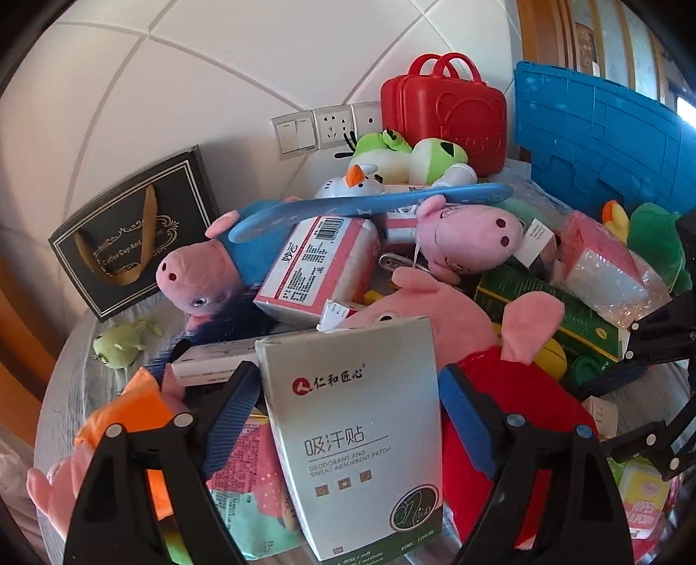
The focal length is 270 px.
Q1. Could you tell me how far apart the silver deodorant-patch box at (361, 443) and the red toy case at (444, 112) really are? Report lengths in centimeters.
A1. 49.9

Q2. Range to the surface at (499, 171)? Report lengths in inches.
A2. 20.2

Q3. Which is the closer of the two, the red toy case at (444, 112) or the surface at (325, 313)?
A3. surface at (325, 313)

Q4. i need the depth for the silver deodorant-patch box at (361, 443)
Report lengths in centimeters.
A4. 10.3

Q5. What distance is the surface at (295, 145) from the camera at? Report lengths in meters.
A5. 0.436

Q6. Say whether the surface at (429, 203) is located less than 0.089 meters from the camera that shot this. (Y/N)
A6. N.

